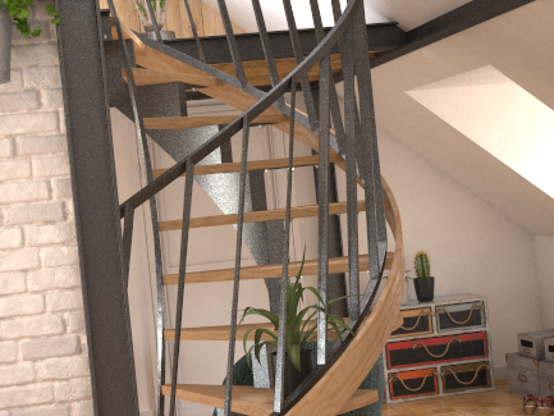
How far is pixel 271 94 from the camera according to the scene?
3968 mm

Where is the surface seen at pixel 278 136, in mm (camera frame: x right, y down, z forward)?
(7, -538, 8506)

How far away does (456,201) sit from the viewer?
8815mm

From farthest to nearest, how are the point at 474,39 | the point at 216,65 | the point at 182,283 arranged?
the point at 216,65 → the point at 474,39 → the point at 182,283

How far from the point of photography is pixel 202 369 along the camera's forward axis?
842cm

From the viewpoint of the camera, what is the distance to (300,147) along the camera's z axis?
857cm

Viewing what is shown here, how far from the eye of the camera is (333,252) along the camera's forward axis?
336 inches

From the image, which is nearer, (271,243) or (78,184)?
(78,184)

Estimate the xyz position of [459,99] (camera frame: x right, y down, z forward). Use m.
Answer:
(1.20, -0.71, 7.50)

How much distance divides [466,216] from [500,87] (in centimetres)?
155

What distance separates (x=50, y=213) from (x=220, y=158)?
1770 millimetres

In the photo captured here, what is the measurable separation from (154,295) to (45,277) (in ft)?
15.7

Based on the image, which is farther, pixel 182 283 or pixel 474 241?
pixel 474 241

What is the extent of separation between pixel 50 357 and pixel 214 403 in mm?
1000

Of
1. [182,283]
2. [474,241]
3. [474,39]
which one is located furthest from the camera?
[474,241]

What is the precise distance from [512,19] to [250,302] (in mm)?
3802

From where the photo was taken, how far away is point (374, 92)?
310 inches

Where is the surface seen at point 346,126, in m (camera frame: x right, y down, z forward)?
(0.26, -0.31, 4.35)

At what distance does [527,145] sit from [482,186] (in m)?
0.91

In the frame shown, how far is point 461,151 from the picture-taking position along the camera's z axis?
7.93 metres

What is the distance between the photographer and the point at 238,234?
3884 millimetres

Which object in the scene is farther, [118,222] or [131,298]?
[131,298]

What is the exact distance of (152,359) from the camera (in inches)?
328
